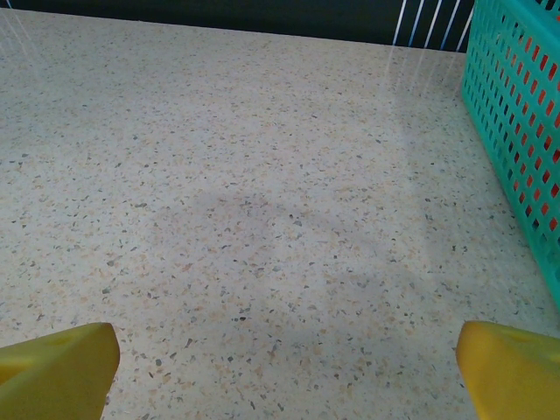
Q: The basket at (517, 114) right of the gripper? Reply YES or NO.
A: YES
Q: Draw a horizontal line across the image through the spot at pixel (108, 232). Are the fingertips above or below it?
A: below
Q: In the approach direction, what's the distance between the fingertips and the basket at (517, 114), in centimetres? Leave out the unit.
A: 14.1
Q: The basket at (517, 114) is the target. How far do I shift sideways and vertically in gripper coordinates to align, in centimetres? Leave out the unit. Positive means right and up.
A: [13.9, 3.6]
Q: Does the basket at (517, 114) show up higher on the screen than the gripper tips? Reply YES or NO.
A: YES
